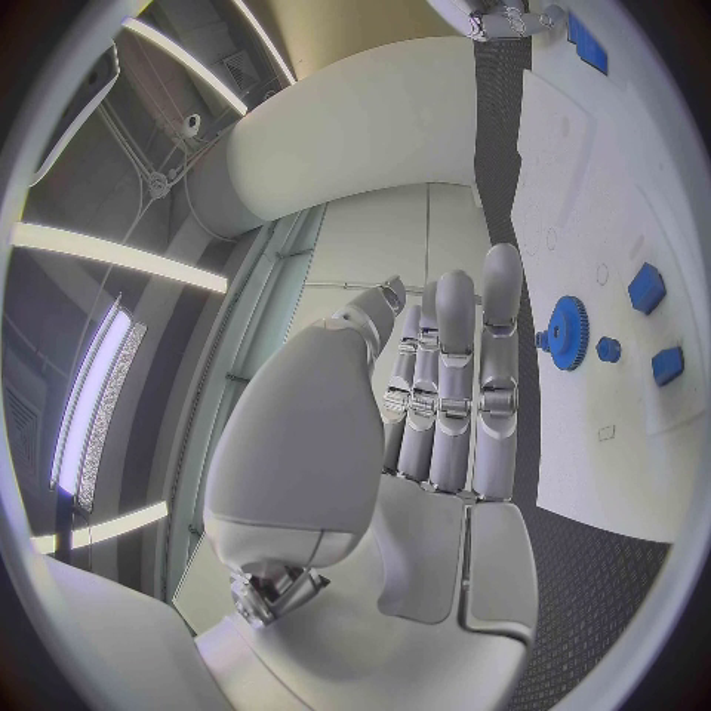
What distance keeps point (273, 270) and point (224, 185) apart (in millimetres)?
847

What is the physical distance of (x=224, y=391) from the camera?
1.688 metres

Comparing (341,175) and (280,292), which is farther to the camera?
(280,292)

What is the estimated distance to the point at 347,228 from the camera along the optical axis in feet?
4.416

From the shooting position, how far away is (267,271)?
74.69 inches

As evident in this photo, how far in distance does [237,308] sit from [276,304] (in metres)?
0.398

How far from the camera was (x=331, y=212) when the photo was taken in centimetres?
146.0

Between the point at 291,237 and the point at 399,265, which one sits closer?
the point at 399,265

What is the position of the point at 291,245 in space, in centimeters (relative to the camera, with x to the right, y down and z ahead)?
(-71.7, -95.3, 193.2)

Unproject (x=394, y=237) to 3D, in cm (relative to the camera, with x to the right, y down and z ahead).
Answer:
(23.5, -61.8, 119.5)

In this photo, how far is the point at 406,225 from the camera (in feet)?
3.918

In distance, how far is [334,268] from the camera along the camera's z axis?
4.181 feet

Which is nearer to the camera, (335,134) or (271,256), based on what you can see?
(335,134)

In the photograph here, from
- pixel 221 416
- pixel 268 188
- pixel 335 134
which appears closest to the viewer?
pixel 335 134

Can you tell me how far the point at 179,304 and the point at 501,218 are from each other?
235.6 cm

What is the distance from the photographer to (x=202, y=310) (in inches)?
65.05

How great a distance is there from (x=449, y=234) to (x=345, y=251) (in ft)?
2.249

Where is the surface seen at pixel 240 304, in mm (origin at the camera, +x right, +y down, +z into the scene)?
(-1139, -407, 1714)

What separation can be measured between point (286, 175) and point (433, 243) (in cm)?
104.1

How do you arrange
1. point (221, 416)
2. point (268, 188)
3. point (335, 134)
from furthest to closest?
1. point (221, 416)
2. point (268, 188)
3. point (335, 134)

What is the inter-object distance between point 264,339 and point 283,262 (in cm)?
68.9

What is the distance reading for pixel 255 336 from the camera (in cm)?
172.3

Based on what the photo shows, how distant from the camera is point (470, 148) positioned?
0.768 meters
